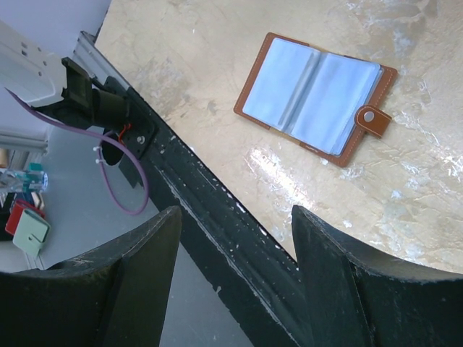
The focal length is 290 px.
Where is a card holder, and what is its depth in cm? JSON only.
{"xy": [315, 95], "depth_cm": 30.2}
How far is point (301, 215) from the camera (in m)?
0.127
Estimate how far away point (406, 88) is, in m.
0.262
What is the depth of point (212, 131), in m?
0.403
